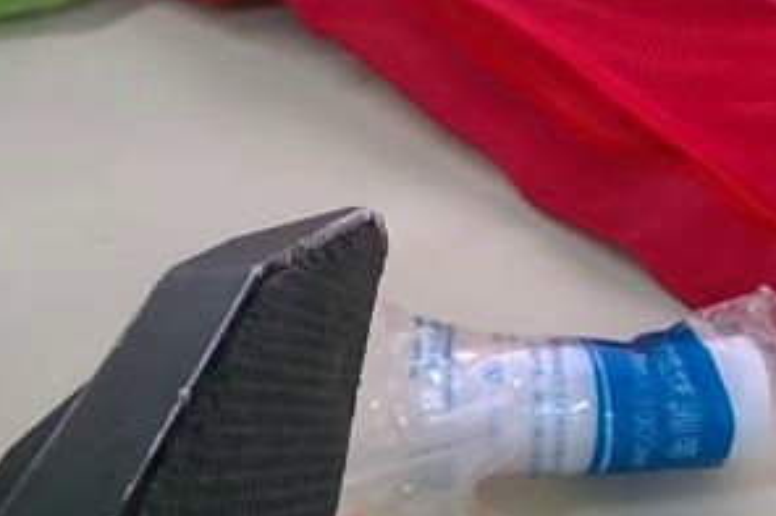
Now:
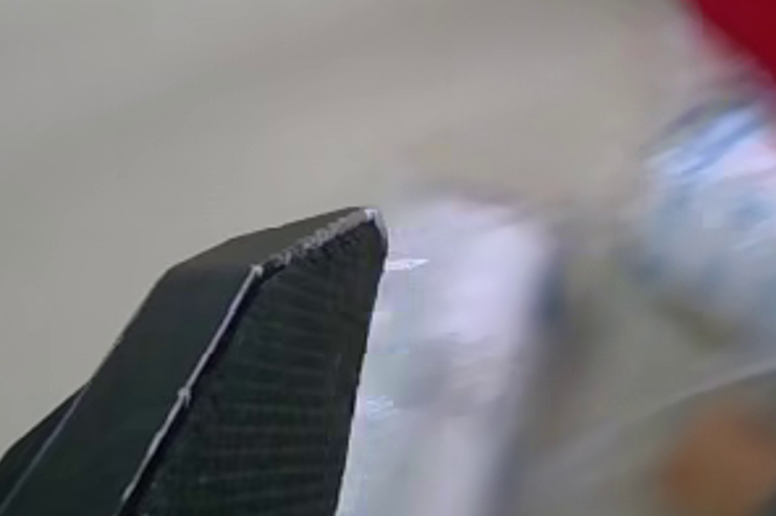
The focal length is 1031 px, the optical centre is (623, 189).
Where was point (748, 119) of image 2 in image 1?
hidden
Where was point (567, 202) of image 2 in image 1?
hidden
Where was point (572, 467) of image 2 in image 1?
out of view
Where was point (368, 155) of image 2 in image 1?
hidden
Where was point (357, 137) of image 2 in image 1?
hidden
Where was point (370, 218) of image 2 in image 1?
on the gripper
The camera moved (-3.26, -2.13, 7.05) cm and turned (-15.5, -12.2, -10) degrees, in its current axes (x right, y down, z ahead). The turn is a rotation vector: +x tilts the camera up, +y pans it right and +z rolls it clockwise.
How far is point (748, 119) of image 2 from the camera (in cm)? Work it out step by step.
Match in image 1: hidden, so can't triangulate
Estimated depth: about 17.9 cm
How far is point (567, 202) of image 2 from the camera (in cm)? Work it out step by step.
Match in image 1: hidden, so can't triangulate
Estimated depth: about 17.7 cm
